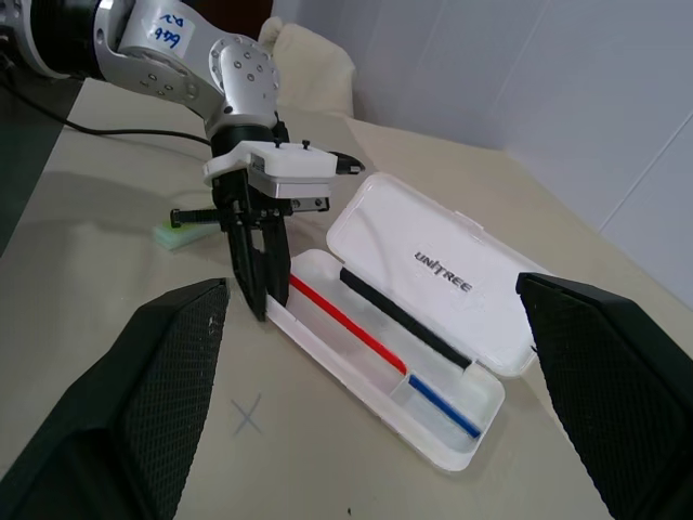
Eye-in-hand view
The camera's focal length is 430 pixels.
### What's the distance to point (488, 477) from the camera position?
Roughly 267 millimetres

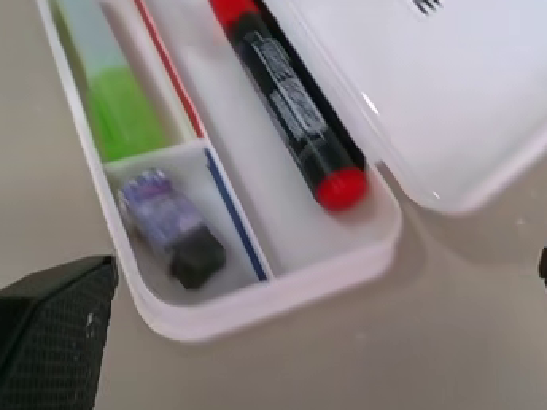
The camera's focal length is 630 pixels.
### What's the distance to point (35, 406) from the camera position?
Roughly 70 millimetres

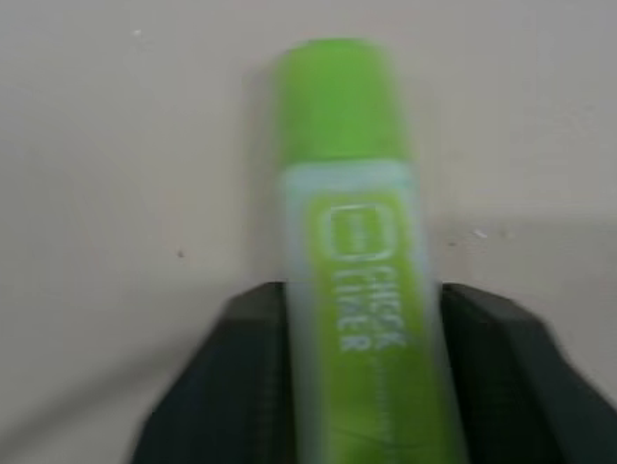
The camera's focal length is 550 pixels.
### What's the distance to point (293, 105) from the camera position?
Roughly 110 millimetres

